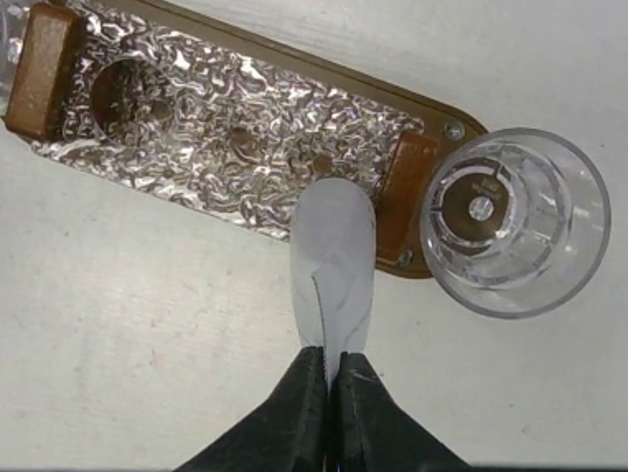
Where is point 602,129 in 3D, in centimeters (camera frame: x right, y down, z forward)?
(17.2, -6.3, 38.4)

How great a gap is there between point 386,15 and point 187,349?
0.780 feet

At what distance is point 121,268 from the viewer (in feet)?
1.36

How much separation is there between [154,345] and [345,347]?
30.3cm

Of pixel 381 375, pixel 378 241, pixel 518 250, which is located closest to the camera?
pixel 378 241

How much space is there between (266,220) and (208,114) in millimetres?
55

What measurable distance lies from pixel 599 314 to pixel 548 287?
0.13 m

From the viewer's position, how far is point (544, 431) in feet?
1.35

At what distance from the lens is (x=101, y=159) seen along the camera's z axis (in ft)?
1.01

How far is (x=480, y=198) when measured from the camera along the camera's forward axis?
36.1 cm

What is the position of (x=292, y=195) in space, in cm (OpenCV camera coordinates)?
(-1.0, -1.8, 30.6)

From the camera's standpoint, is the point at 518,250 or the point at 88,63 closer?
the point at 88,63

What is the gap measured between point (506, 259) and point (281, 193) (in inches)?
5.13

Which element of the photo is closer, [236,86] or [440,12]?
[236,86]

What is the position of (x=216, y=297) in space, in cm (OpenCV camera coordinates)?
(-6.1, 3.9, 41.2)

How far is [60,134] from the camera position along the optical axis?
30.6cm

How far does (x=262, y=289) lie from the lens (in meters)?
0.41

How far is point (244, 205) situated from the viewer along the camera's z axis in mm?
308

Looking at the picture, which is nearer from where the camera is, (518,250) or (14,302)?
(518,250)

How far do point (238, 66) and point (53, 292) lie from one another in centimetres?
21.1

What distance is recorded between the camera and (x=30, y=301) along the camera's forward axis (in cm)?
42.0

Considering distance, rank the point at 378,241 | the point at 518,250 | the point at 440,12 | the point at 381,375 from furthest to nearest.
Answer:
the point at 381,375
the point at 440,12
the point at 518,250
the point at 378,241

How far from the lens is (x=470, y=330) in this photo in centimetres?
40.5
